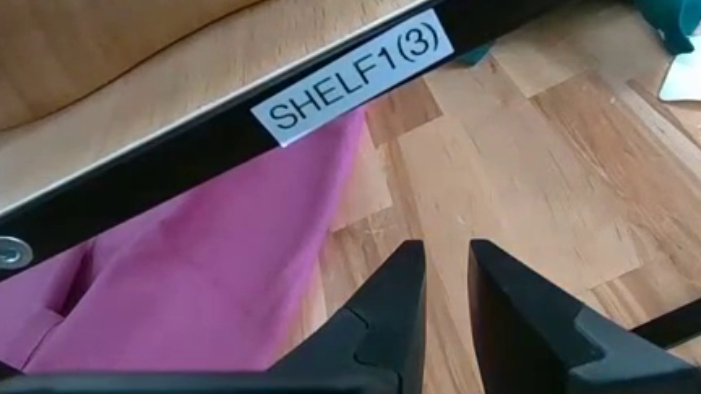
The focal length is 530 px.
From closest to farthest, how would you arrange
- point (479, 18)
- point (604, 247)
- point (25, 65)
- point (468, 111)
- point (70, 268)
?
point (479, 18) < point (25, 65) < point (604, 247) < point (468, 111) < point (70, 268)

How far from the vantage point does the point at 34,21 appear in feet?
0.312

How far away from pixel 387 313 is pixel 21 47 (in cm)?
8.0

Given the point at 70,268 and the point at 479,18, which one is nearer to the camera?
the point at 479,18

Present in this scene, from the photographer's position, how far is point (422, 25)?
7.8 centimetres

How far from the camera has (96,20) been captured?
9.7 cm

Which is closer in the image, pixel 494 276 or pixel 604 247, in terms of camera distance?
pixel 494 276

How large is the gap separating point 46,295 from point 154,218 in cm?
7.7

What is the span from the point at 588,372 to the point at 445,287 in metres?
0.163

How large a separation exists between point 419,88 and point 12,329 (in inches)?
10.45

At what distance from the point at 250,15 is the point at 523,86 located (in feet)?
0.688

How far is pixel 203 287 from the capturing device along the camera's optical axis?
25.6cm

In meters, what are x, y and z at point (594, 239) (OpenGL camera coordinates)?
(0.097, -0.017, -0.201)

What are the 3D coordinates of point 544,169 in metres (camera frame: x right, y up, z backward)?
(0.089, 0.013, -0.233)

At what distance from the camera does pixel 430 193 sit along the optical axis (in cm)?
25.5

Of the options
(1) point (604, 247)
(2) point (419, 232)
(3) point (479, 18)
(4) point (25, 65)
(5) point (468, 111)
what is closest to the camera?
(3) point (479, 18)

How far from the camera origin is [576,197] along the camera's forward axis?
21.6 cm

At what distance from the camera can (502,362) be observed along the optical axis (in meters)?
0.080

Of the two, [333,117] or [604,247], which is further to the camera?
[604,247]

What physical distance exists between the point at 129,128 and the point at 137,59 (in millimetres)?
21

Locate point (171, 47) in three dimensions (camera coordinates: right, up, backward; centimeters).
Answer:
(-3.5, 2.9, -10.5)

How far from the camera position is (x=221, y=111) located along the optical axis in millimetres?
83

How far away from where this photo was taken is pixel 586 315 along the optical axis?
70 millimetres
